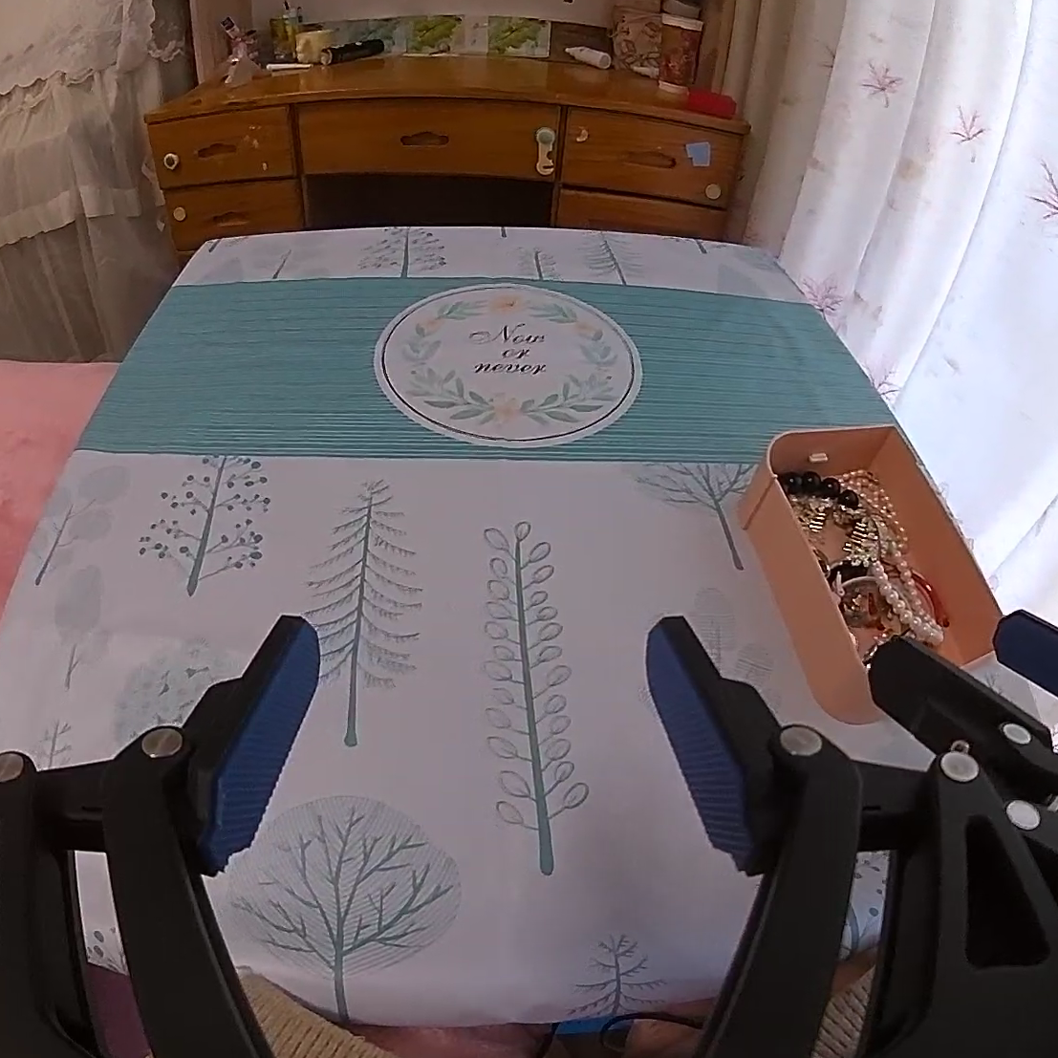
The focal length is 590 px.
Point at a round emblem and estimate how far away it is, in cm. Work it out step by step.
Pixel: (507, 372)
Edge pixels: (375, 350), (642, 381)
Apparent size = sqrt((642 - 375)^2 + (381 - 350)^2) = 269 px
Real size: about 20.8 cm
Depth = focal length * real size / apparent size = 590 * 20.8 / 269 = 45.6 cm
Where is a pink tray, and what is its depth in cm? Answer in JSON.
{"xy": [787, 520], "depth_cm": 29.3}
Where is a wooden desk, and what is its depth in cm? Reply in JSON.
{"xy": [442, 147], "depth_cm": 97.5}
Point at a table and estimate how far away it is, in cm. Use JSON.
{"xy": [403, 530], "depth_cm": 33.4}
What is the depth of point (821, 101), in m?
0.63
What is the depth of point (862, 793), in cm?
6.1
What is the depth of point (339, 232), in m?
0.60
